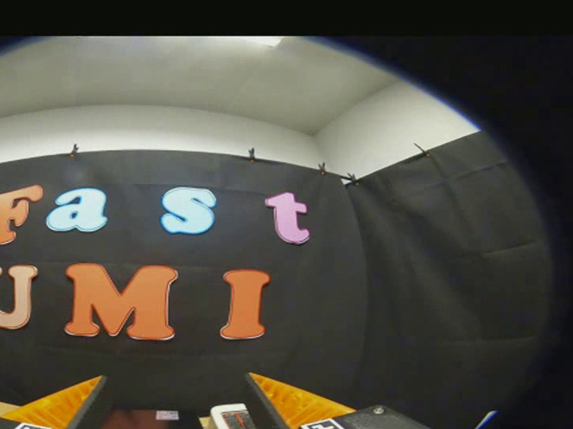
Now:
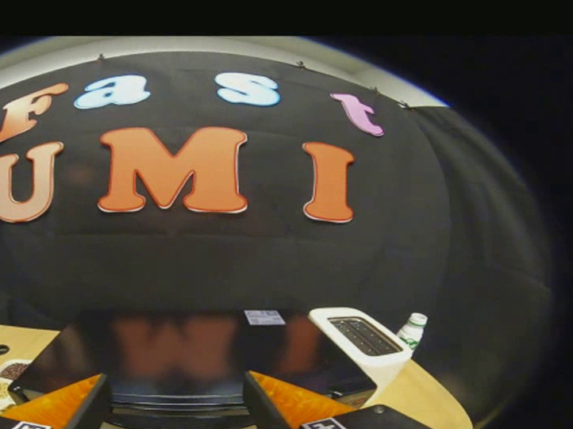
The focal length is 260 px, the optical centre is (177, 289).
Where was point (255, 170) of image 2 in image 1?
[182, 303]
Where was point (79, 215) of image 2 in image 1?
[51, 332]
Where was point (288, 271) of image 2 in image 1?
[209, 378]
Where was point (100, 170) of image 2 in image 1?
[66, 297]
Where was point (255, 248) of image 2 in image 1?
[182, 363]
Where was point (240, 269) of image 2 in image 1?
[170, 378]
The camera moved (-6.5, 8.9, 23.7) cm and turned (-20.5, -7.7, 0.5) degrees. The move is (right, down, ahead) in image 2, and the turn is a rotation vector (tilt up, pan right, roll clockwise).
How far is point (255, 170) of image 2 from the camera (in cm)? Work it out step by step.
Same point in image 1: (182, 303)
Lens distortion: too large to triangulate
Estimated depth ≈ 52.9 cm
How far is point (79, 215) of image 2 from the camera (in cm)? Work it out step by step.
Same point in image 1: (51, 332)
Lens distortion: too large to triangulate
Estimated depth ≈ 61.3 cm
